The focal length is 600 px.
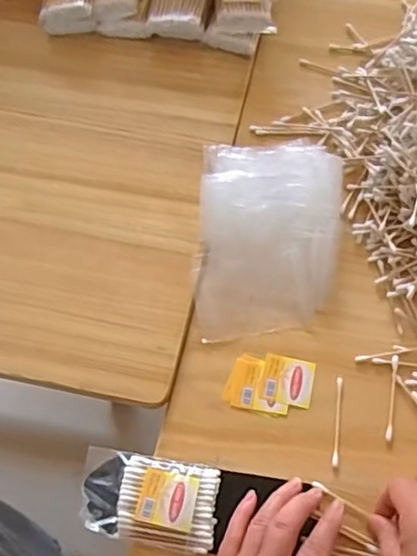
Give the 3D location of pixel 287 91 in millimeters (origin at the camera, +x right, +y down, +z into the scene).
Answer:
(81, -191, 617)

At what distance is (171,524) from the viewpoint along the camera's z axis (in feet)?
1.465

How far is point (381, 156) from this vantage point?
1.794 feet

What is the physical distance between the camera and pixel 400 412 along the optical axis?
1.579ft

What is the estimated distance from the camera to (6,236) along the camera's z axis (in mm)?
550

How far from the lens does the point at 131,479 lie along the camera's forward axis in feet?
1.519

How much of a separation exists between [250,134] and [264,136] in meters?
0.014

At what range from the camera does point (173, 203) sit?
56.7 centimetres

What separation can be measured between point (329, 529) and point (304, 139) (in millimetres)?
353

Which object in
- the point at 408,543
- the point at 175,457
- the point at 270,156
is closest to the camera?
the point at 408,543

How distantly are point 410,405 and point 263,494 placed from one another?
0.455 feet

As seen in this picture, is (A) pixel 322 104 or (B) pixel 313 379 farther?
(A) pixel 322 104

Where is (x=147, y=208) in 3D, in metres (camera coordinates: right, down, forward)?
(-0.057, -0.065, 0.567)

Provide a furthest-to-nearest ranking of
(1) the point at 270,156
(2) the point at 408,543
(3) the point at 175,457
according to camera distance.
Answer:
(1) the point at 270,156
(3) the point at 175,457
(2) the point at 408,543

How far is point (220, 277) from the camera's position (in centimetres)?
53.1

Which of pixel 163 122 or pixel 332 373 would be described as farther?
pixel 163 122

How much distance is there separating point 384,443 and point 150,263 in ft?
0.819

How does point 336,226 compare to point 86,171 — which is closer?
point 336,226

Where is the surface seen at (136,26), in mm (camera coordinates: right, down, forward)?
(-76, -266, 638)

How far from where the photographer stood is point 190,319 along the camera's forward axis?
20.52 inches

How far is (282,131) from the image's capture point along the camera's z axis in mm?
595

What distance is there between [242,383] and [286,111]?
0.923 ft

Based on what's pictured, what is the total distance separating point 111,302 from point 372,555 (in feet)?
0.947
